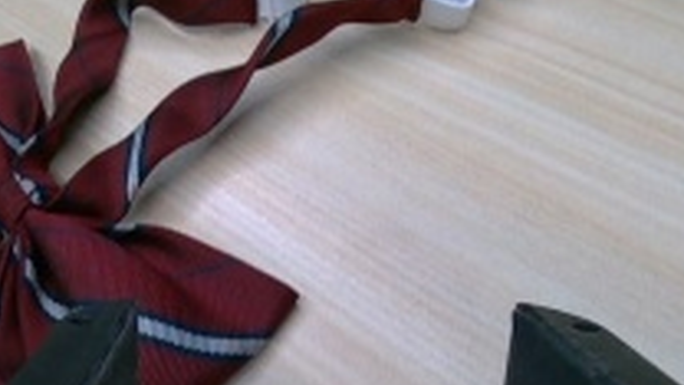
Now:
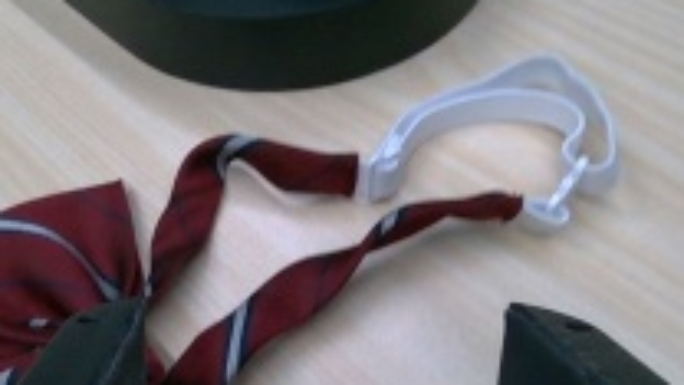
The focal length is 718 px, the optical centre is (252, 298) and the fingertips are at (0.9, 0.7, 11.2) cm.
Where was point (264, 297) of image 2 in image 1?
[161, 117]
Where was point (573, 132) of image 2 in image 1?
out of view
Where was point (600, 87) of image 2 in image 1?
out of view
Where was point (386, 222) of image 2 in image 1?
[281, 22]
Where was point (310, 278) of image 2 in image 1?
[208, 91]
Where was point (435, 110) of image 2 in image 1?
out of view
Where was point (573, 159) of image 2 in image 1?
out of view
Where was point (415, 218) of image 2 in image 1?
[312, 18]
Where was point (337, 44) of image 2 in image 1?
out of view
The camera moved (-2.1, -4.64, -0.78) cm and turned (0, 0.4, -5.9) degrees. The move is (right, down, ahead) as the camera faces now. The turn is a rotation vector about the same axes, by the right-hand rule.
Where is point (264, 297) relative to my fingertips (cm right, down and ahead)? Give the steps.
In image 1: (161, 117)
Lens distortion: small
Without the rotation = (161, 117) rotated by (0, -0.4, 5.9) degrees = (175, 108)
Disparity in y = 108 - 297 = -189 px
Pixels from centre = 108 - 298 = -190 px
Depth = (focal length * move down - pixels from centre * move ahead) / disparity = (718 * (-4.64) - (-190) * (-0.78)) / (-189) = (-3331.52 - 148.2) / (-189) = -3479.72 / (-189) = 18.4 cm
Right of the camera = (x - centre x) * depth / focal length = (264 - 252) * 18.4 / 718 = 0.3 cm
Down from the camera = (y - centre y) * depth / focal length = (297 - 298) * 18.4 / 718 = 0.0 cm
Offset = (right, down, depth) - fingertips = (0.3, 0.0, 18.4) - (0.9, 0.7, 11.2) = (-0.6, -0.7, 7.2) cm
Between the fingers? no
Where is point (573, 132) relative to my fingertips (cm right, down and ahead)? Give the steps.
In image 1: out of view, so can't triangulate
Estimated depth: about 19.8 cm
Right of the camera = (x - centre x) * depth / focal length = (573 - 252) * 19.8 / 718 = 8.9 cm
Down from the camera = (y - centre y) * depth / focal length = (132 - 298) * 19.8 / 718 = -4.6 cm
Offset = (right, down, depth) - fingertips = (8.9, -4.6, 19.8) - (0.9, 0.7, 11.2) = (8.0, -5.3, 8.6) cm
Between the fingers? no
